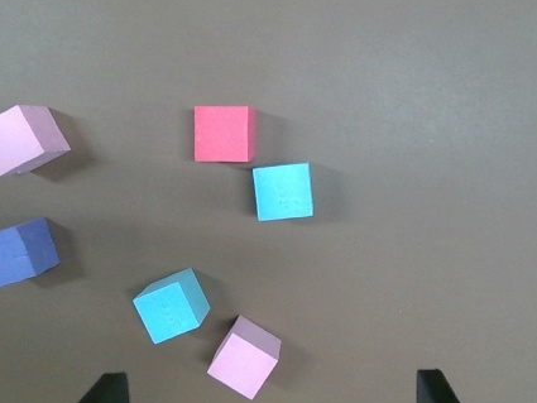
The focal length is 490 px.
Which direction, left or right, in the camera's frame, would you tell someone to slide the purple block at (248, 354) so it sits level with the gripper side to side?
Right
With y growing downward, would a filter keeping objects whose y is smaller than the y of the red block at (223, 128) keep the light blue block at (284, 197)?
No
